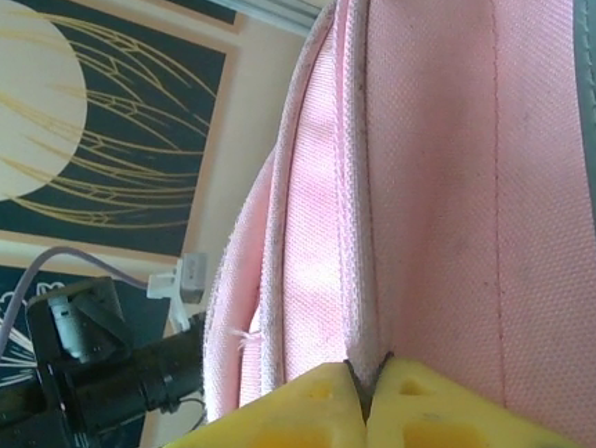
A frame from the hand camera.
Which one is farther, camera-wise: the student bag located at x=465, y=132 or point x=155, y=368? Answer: Point x=155, y=368 is deeper.
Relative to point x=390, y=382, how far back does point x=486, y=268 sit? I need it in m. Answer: Point x=486, y=268 sits 0.023 m further back.
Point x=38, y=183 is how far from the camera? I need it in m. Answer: Its depth is about 0.727 m.
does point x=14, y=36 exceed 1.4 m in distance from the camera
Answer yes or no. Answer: no
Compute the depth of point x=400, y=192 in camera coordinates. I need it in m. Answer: 0.111 m.
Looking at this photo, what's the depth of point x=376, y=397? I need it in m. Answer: I'd say 0.083 m.
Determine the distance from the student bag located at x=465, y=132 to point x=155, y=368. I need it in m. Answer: Estimated: 0.429 m.
